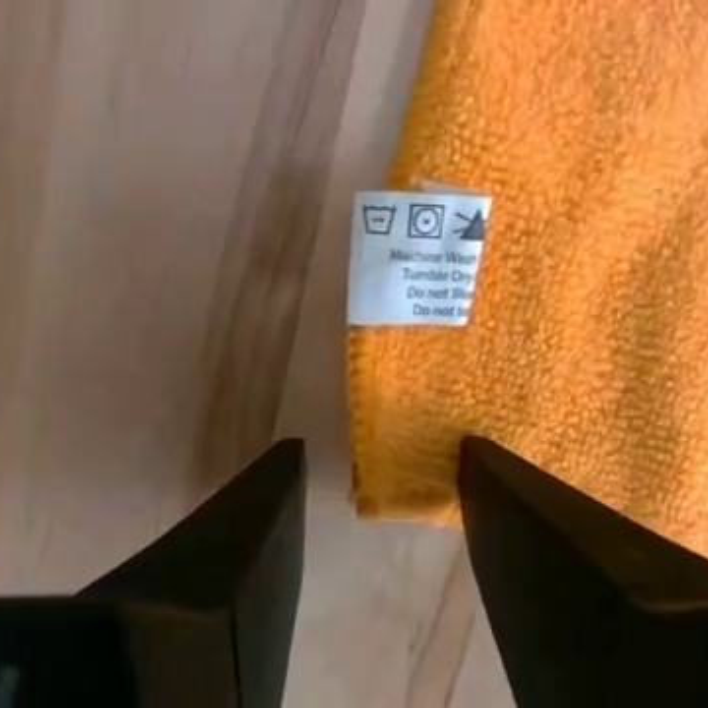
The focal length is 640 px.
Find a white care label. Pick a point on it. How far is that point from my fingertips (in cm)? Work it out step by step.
Where the fingertips would meet: at (391, 465), depth ≈ 10.9 cm
White care label: at (417, 256), depth ≈ 9.9 cm
Ahead = object depth - fingertip depth = 9.9 - 10.9 = -1.0 cm
Right of the fingertips ≈ 0.3 cm
Down from the fingertips ≈ -3.4 cm
Straight-line distance = √(ahead² + right² + down²) = √((-1.0)² + 0.3² + (-3.4)²) = 3.6 cm
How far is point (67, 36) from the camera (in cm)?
9.5
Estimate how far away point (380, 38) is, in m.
0.097
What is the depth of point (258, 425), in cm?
10.6
